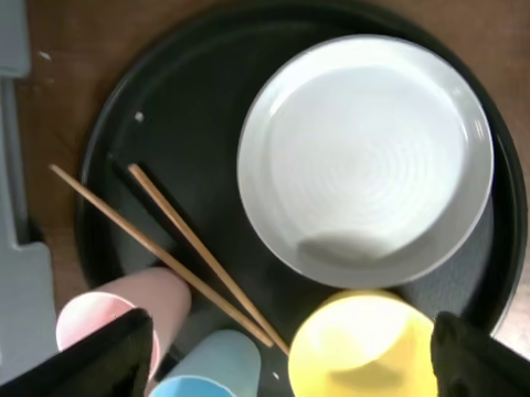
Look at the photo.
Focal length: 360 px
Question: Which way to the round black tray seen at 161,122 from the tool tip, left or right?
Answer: left

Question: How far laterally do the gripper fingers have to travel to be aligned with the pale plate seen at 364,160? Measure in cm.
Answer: right by 5.8

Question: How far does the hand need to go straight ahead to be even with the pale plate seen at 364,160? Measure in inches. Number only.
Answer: 7.8

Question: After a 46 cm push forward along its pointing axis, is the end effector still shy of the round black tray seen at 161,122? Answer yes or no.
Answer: no

